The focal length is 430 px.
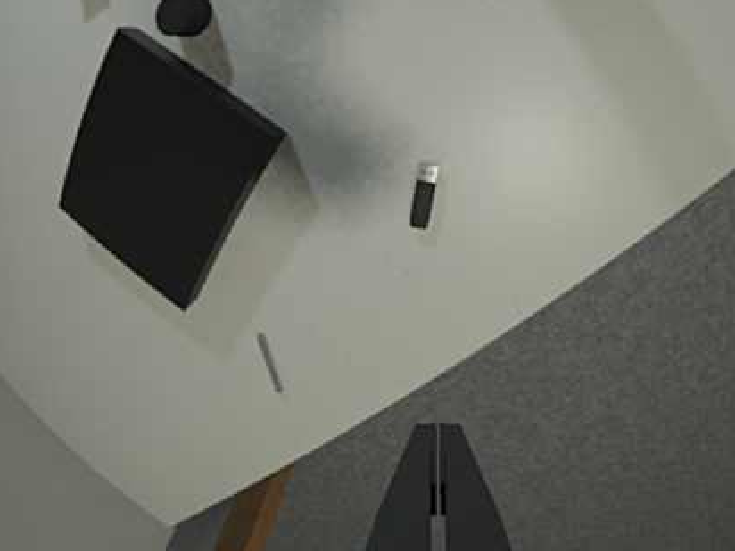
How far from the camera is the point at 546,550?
6.309 feet

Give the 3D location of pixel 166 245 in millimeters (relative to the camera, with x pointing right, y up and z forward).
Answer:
(-168, 25, 328)

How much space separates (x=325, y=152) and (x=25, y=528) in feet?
2.338

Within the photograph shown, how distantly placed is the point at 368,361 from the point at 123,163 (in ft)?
0.890

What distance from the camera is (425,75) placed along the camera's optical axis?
0.265 meters

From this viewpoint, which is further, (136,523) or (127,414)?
(136,523)

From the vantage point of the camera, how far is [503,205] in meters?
0.293

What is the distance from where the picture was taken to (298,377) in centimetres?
39.8

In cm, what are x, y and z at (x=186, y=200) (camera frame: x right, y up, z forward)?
(-14.1, 5.7, 30.8)

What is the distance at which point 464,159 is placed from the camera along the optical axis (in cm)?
28.5

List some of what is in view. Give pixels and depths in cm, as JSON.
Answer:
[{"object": "plug", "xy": [423, 197], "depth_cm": 29.4}, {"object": "cylinder", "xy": [182, 13], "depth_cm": 24.5}, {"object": "box", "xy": [163, 164], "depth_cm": 29.8}]

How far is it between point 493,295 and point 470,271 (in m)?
0.028

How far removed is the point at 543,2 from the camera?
0.742 feet

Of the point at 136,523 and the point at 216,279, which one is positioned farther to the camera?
the point at 136,523

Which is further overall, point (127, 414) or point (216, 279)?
point (127, 414)

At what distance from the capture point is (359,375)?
0.383 metres

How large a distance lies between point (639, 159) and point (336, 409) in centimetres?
35.0

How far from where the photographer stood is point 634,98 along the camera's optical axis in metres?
0.239
